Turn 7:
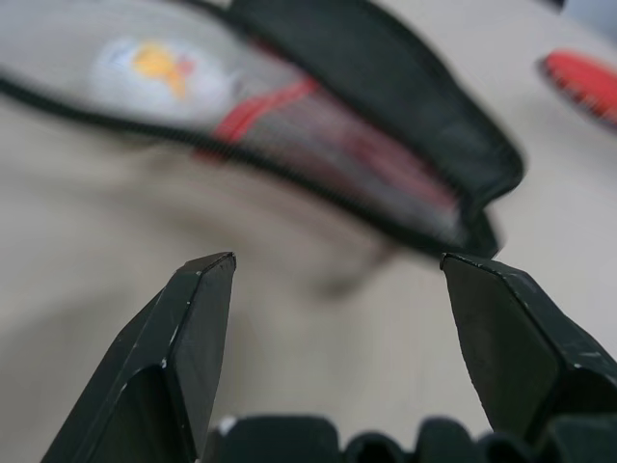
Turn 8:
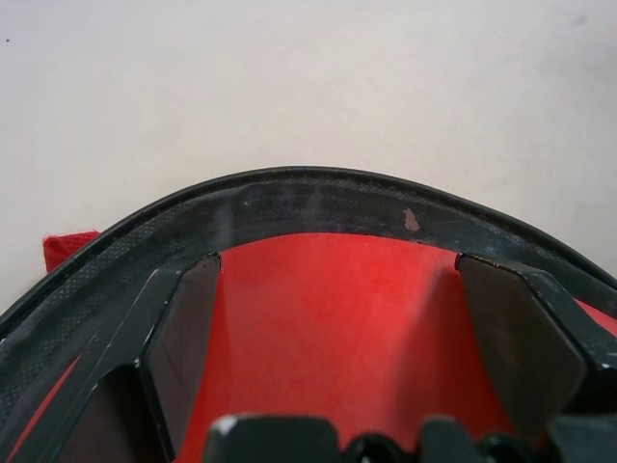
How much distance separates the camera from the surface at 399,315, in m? 0.101 m
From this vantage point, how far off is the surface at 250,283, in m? 0.107 m
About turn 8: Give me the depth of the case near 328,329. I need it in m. 0.099 m
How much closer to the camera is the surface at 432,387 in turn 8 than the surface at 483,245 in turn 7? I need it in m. 0.081 m
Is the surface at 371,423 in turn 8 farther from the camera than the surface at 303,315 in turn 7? no
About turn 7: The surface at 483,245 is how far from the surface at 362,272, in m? 0.063 m
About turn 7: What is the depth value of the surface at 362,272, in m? 0.150 m
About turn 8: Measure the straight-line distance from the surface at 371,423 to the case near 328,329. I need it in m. 0.024 m
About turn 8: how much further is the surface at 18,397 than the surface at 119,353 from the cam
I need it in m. 0.033 m
